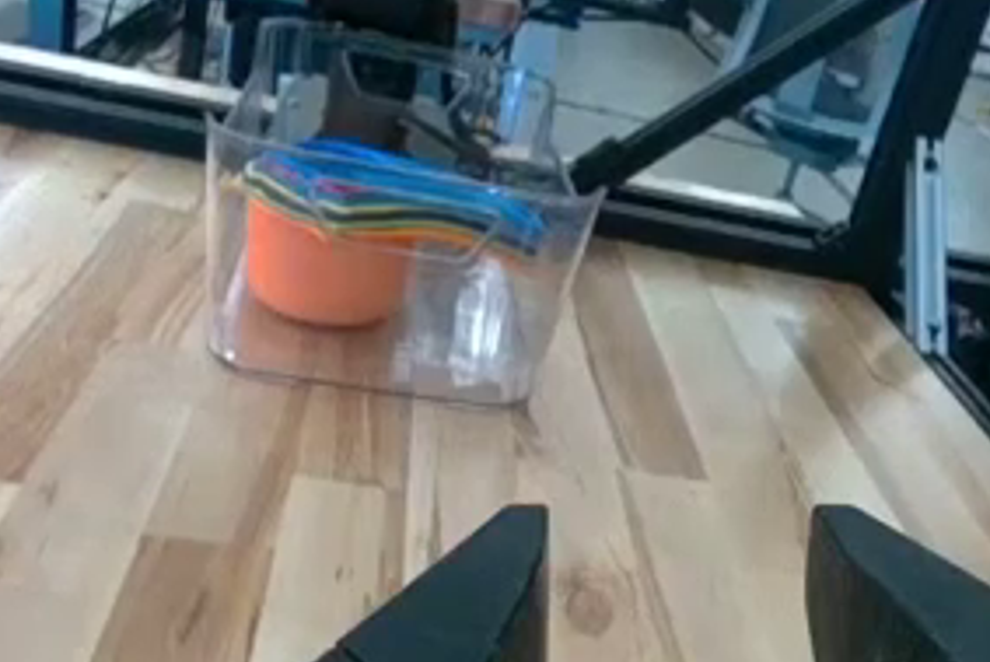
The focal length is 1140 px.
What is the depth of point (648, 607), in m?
0.413
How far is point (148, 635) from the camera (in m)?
0.338
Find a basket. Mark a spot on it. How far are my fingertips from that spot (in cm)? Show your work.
Where the fingertips would meet: at (696, 562), depth ≈ 11.0 cm
Basket: at (397, 250), depth ≈ 48.0 cm
Forward = object depth - fingertip depth = 48.0 - 11.0 = 37.0 cm
Right of the fingertips ≈ -9.2 cm
Down from the fingertips ≈ -6.7 cm
Total distance = √(forward² + right² + down²) = √(37.0² + (-9.2)² + (-6.7)²) = 38.7 cm
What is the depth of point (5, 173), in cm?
62.7
